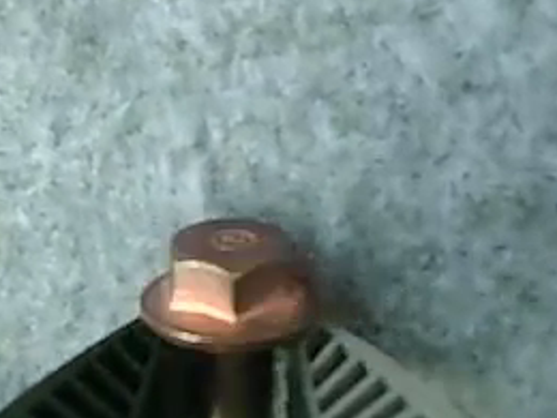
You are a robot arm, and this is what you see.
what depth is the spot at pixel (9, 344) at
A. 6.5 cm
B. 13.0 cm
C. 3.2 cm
B
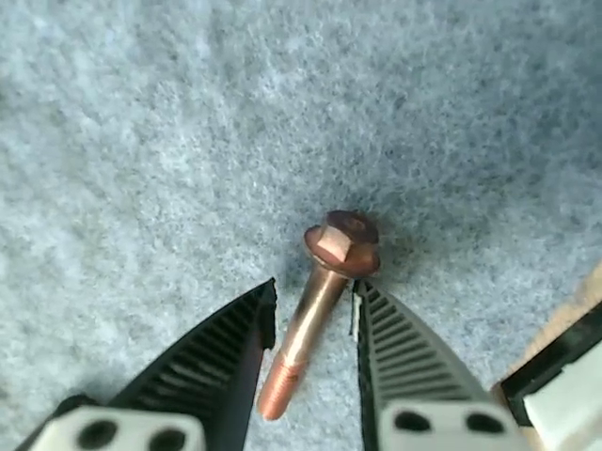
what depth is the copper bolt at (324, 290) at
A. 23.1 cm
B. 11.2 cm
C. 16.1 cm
B
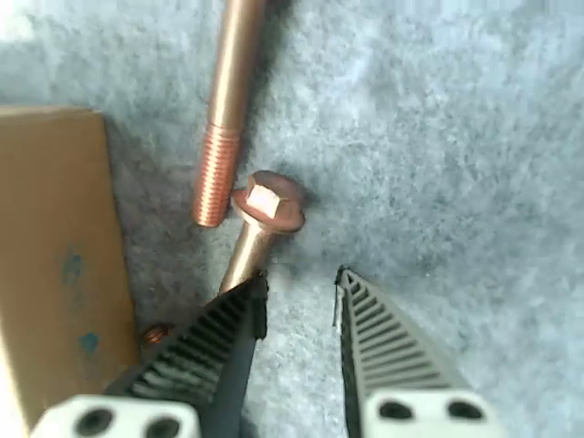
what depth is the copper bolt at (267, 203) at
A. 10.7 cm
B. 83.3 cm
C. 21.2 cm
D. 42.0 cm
A
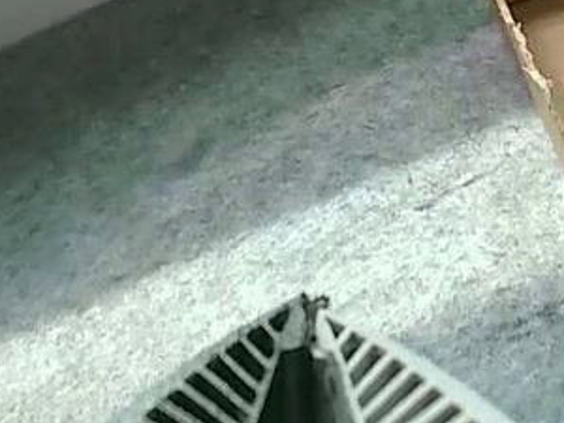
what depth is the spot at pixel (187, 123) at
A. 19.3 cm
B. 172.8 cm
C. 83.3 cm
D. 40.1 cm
D
